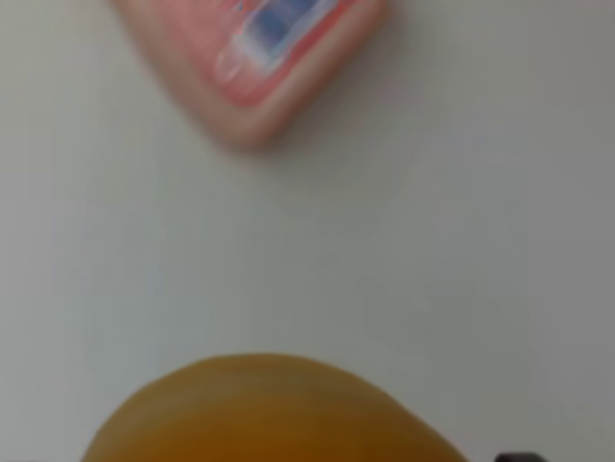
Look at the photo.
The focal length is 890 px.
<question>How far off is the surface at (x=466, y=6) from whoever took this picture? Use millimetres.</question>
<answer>Approximately 248 millimetres.</answer>
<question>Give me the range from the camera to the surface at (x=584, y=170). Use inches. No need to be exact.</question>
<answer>It's 10 inches away.</answer>
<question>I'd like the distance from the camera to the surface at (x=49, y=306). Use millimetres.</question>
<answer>Roughly 230 millimetres.</answer>
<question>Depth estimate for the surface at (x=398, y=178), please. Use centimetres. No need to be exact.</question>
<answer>The depth is 25 centimetres.</answer>
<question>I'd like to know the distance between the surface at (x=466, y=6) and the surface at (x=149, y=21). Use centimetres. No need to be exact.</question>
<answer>Best guess: 9 centimetres.</answer>
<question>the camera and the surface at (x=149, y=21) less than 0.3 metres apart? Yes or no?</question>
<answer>Yes.</answer>
